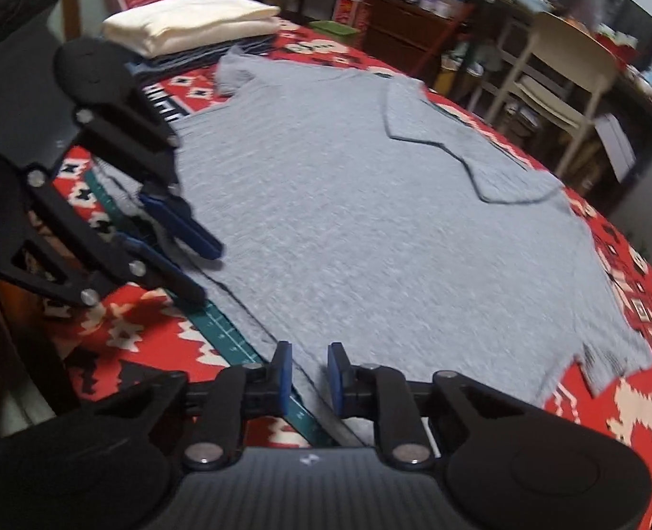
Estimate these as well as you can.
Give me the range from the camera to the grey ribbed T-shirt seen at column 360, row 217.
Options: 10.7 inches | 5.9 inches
10.7 inches
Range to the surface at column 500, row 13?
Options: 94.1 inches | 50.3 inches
50.3 inches
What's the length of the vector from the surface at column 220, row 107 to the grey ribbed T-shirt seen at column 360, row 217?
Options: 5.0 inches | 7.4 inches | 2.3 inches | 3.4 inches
7.4 inches
